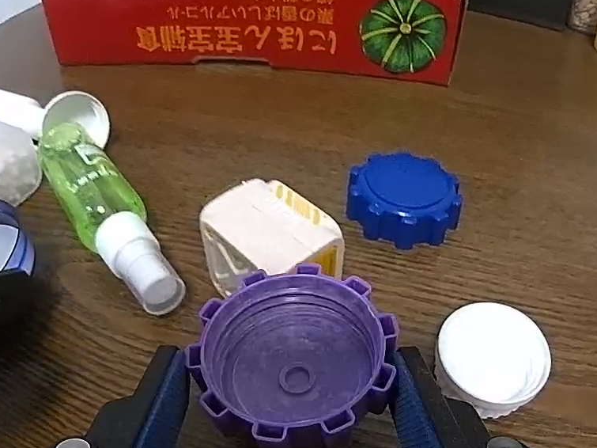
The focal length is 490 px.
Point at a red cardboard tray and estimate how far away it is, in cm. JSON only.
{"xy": [255, 35], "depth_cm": 32.1}
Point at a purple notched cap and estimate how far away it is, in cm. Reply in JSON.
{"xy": [292, 364], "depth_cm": 12.2}
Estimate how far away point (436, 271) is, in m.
0.194
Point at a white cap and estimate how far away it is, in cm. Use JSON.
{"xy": [493, 355], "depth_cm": 14.5}
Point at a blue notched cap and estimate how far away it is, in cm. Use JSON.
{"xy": [403, 198], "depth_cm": 20.2}
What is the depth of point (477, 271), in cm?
19.3
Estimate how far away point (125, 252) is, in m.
0.171
